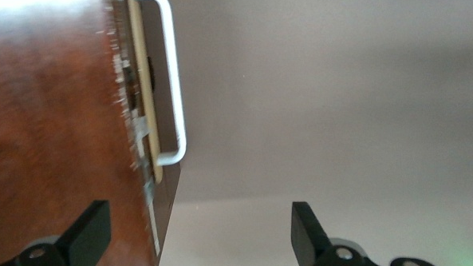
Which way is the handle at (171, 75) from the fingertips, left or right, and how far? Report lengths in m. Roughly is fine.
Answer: left 0.04 m
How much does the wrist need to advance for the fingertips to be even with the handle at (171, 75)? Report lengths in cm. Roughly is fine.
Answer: 13 cm
